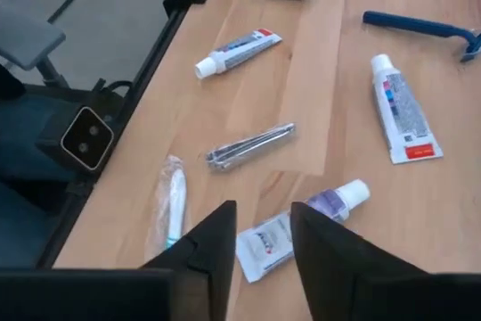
Would the claim 'the soft white toothpaste tube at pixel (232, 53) sits to the left of the handle from the camera's view' be accurate? yes
Looking from the camera, should the label 'the handle is on the left of the soft white toothpaste tube' be rejected? yes
